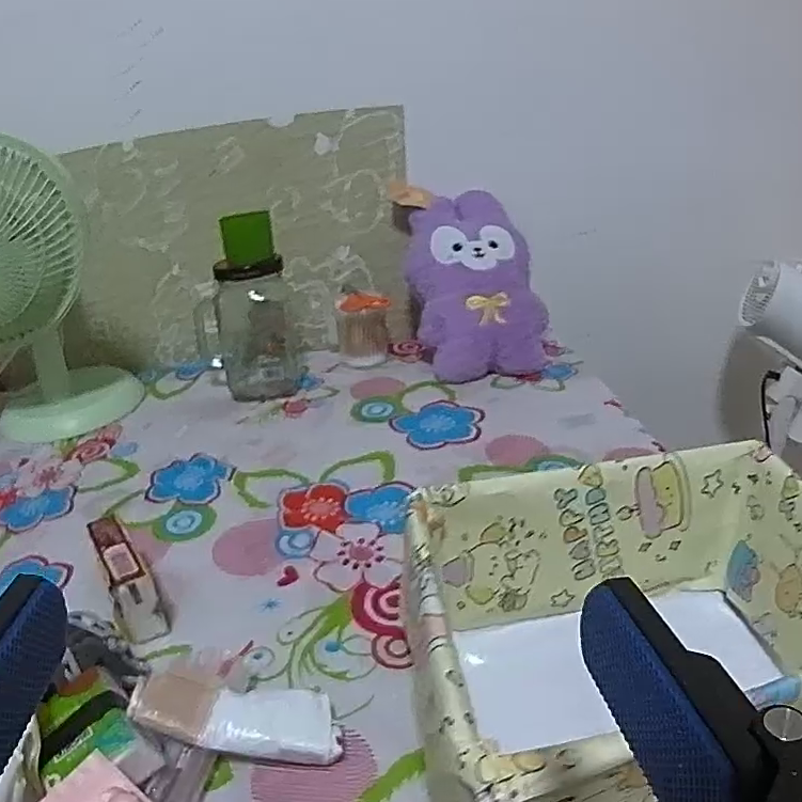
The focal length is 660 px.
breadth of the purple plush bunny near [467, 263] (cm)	12
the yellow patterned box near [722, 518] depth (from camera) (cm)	30
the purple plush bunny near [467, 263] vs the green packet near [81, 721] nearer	green packet
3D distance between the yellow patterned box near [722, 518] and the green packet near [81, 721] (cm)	33
